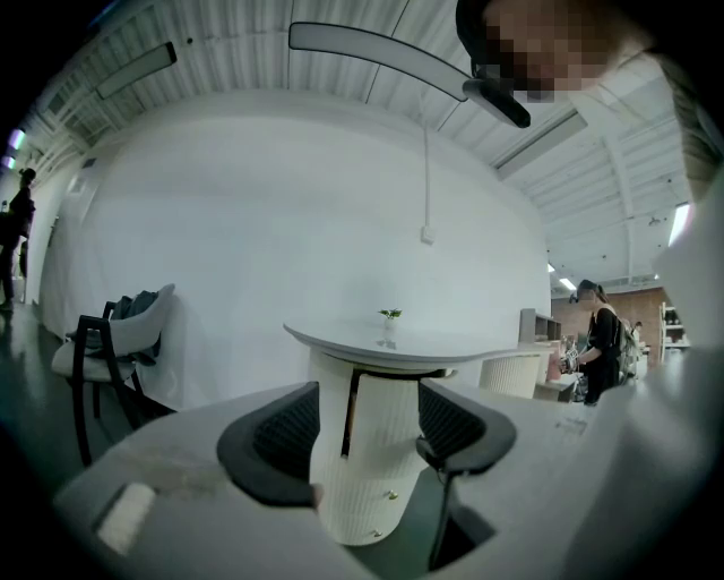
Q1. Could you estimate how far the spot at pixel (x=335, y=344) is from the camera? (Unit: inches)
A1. Approximately 9.0 inches.

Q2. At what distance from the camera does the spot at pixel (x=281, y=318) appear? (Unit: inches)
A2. Approximately 28.1 inches.

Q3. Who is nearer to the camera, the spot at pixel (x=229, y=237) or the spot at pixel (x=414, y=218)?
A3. The spot at pixel (x=229, y=237).

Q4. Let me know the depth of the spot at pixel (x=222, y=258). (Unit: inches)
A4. Approximately 25.9 inches.

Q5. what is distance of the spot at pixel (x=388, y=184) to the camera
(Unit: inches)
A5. Approximately 36.9 inches.

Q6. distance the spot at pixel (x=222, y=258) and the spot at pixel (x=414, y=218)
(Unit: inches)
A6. Approximately 41.8 inches.

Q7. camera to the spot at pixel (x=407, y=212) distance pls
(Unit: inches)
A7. Approximately 37.4 inches.

